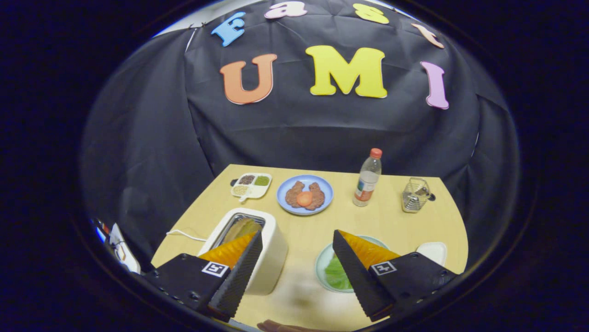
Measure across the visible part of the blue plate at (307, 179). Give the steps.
Physical size ≈ 20.6 cm
Edge pixels: (276, 195), (332, 195)
Apparent size = 332 - 276 = 56 px
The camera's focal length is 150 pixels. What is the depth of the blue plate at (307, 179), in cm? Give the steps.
Distance = focal length * physical size / apparent size = 150 * 20.6 / 56 = 55.2 cm
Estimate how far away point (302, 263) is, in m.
0.307
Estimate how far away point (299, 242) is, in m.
0.375
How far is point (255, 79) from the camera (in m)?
0.572
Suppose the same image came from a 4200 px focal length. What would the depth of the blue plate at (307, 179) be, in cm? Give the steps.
Distance = focal length * physical size / apparent size = 4200 * 20.6 / 56 = 1545.0 cm
